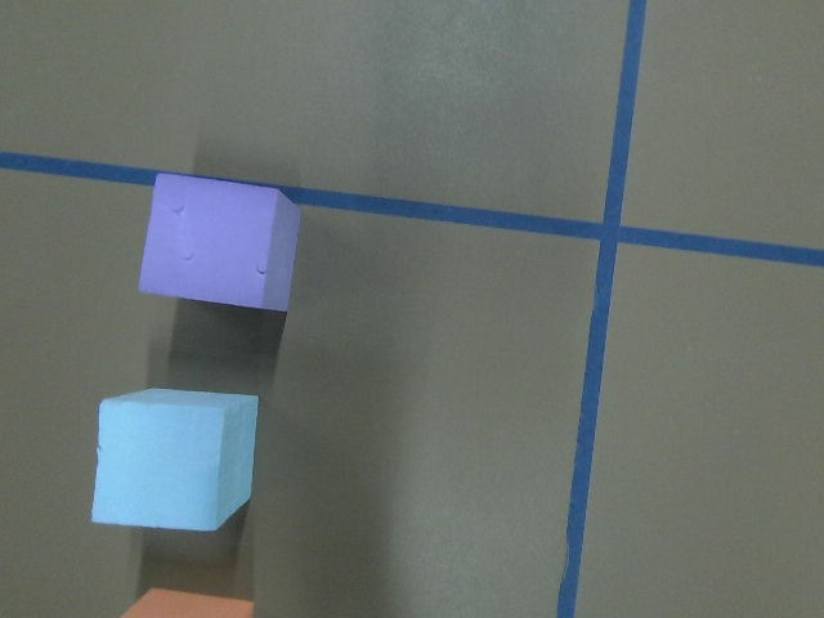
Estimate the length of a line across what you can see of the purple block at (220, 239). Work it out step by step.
Actual size ~ 6.0 cm
Opposite edges: (212, 302), (229, 182)
Apparent size = sqrt((229 - 212)**2 + (302 - 182)**2) = 121 px
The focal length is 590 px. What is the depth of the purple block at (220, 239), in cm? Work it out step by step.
Depth = focal length * actual size / apparent size = 590 * 6.0 / 121 = 29.3 cm
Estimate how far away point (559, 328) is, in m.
0.349
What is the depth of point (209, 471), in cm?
28.7
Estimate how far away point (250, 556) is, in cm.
34.5
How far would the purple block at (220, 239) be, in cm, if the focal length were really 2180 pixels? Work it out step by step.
Depth = focal length * actual size / apparent size = 2180 * 6.0 / 121 = 108.1 cm
